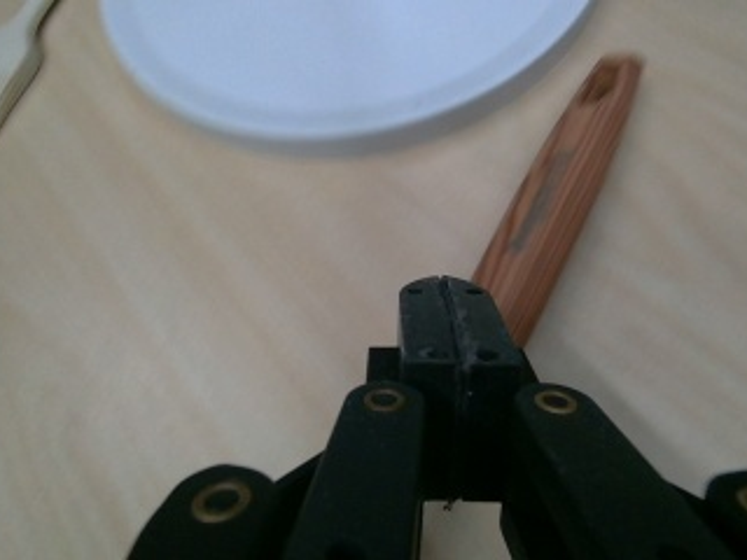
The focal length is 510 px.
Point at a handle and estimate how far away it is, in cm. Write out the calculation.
Pixel: (526, 255)
Edges: (525, 175), (588, 206)
Apparent span = √((588 − 525)² + (206 − 175)²) = 70 px
True span ≈ 2.0 cm
Depth = focal length × true span ÷ apparent span = 510 × 2.0 ÷ 70 = 14.6 cm
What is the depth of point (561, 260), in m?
0.146
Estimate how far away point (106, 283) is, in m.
0.170
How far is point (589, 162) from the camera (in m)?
0.151
